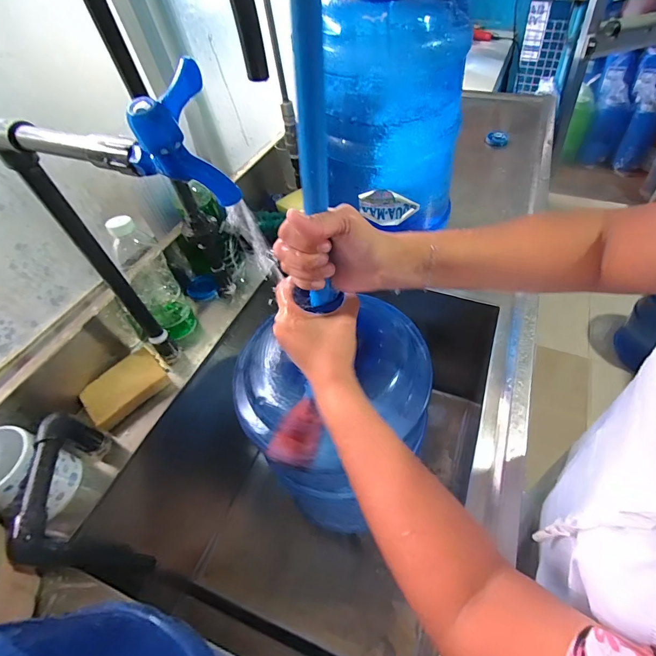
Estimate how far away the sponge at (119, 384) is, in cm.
54.4
